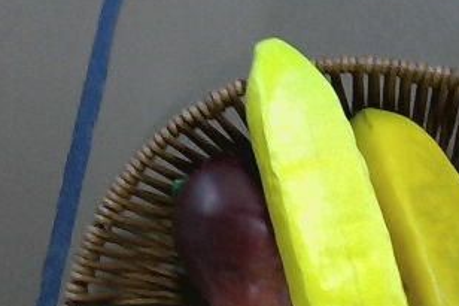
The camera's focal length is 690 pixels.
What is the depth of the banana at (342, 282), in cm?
22.6
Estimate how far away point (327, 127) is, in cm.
23.8
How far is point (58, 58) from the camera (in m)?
0.324
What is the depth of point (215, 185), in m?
0.264
